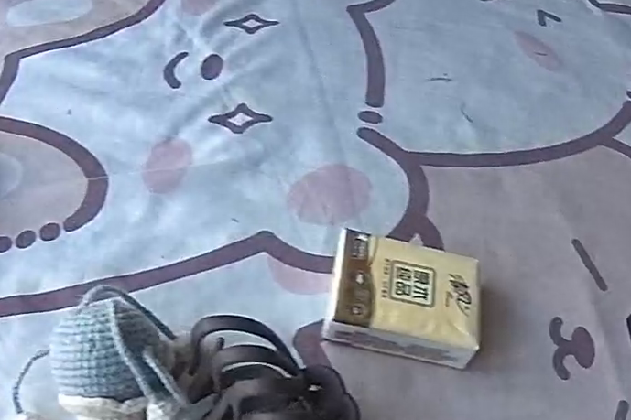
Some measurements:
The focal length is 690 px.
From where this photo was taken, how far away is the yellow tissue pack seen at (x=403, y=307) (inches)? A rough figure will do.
Around 12 in

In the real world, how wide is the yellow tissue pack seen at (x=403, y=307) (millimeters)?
Around 75 mm

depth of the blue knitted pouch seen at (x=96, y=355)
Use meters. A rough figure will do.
Around 0.28 m

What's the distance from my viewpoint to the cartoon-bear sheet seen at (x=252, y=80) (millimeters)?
Around 428 mm

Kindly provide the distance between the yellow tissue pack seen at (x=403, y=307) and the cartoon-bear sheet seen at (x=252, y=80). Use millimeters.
Around 197 mm

